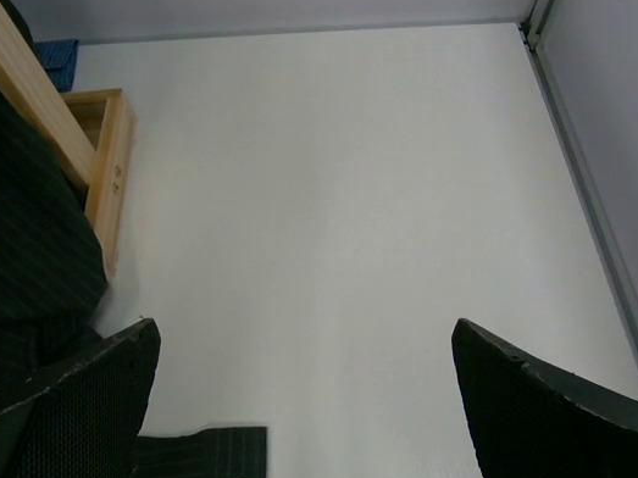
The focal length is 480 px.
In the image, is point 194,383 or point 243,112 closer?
point 194,383

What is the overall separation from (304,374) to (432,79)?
1.378 feet

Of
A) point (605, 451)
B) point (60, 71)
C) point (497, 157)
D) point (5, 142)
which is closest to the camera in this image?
point (605, 451)

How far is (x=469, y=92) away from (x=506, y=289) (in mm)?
279

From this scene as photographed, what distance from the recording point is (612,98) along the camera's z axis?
1.766ft

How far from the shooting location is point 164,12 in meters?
0.694

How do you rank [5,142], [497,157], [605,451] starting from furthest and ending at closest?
[497,157] → [5,142] → [605,451]

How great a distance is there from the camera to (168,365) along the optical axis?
0.445m

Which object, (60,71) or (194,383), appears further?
(60,71)

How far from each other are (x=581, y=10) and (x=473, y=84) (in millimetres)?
150

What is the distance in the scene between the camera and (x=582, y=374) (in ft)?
1.405

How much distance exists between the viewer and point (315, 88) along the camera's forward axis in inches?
24.87

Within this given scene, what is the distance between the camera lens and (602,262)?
19.26 inches

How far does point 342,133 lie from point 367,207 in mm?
114

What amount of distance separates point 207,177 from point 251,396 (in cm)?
26.2

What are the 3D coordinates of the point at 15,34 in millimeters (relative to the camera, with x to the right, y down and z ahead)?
(-244, -164, 385)

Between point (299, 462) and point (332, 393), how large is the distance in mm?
66

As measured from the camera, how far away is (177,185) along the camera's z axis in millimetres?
556

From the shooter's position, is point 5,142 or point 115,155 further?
point 115,155

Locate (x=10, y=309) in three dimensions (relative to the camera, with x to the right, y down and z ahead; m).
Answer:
(-0.258, 0.059, 0.391)

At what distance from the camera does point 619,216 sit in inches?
20.78

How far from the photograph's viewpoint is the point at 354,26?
0.713m

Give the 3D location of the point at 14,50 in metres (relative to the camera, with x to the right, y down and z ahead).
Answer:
(-0.243, -0.150, 0.382)
